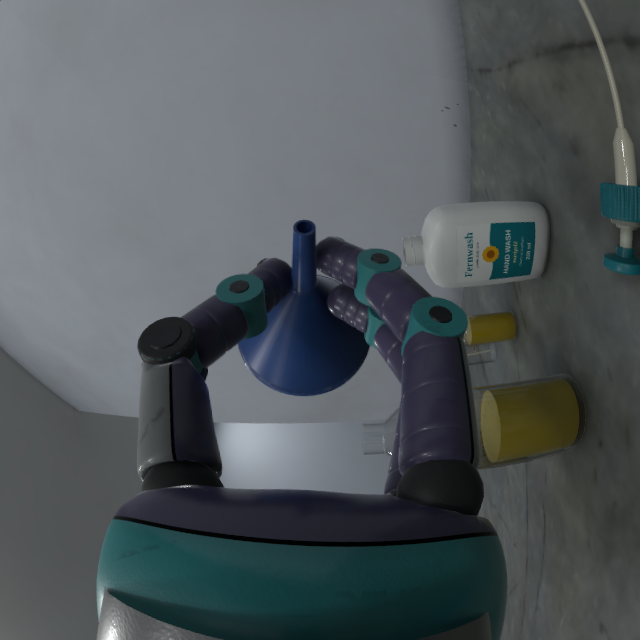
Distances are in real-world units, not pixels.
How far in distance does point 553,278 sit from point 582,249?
0.058 m

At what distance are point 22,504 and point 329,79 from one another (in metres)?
2.082

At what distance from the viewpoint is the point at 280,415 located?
1.151m

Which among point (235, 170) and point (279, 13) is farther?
point (235, 170)

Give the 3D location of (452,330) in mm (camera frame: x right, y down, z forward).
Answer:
(31, 2, 71)

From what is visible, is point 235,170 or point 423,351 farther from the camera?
point 235,170

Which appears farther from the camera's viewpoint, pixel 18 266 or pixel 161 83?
pixel 18 266

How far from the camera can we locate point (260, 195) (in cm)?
49.7

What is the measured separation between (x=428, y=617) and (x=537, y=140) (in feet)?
1.034

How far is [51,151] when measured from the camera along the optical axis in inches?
15.83

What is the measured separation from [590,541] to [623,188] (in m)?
0.248

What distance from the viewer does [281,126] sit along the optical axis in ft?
1.331

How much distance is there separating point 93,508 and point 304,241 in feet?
7.394

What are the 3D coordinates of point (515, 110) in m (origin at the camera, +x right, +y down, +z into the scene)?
(0.188, -0.201, 0.223)

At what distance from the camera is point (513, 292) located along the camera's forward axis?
33.6cm

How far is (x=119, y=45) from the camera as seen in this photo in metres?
0.284

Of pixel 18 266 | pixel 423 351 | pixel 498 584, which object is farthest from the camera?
pixel 18 266

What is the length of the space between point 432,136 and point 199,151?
356 millimetres

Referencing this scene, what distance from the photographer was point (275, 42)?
0.309 metres

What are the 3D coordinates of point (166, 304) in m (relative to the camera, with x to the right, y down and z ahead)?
(-0.371, -0.037, 0.718)

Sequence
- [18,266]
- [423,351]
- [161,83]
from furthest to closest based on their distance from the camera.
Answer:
[18,266], [161,83], [423,351]

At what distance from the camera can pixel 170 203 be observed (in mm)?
509

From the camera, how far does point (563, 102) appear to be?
14.7cm
